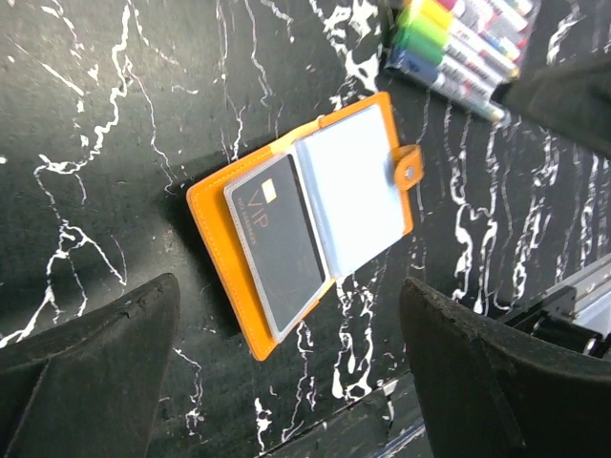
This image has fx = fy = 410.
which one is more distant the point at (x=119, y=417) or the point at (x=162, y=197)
the point at (x=162, y=197)
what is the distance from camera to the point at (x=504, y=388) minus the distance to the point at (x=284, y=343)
-19.0 cm
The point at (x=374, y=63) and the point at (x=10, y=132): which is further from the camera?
the point at (x=374, y=63)
